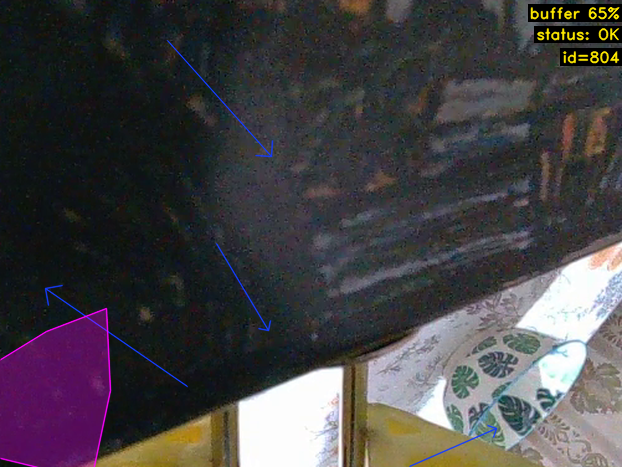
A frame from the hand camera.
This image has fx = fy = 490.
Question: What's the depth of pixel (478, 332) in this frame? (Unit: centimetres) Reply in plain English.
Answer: About 37.6cm from the camera.

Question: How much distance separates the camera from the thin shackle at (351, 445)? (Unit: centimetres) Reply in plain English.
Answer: The depth is 7.7cm.

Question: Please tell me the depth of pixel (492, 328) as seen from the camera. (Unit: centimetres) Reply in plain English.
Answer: Its depth is about 37.9cm.

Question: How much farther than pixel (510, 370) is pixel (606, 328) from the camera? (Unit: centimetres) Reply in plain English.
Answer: 26.0cm.

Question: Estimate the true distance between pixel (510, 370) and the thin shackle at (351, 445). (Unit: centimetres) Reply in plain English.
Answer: ~27.7cm

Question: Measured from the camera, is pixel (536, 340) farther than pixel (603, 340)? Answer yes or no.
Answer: no

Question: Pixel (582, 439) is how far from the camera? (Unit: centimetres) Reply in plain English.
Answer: Approximately 57.0cm.

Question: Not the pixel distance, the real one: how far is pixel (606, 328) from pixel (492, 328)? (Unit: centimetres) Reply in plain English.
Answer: Around 28.9cm.

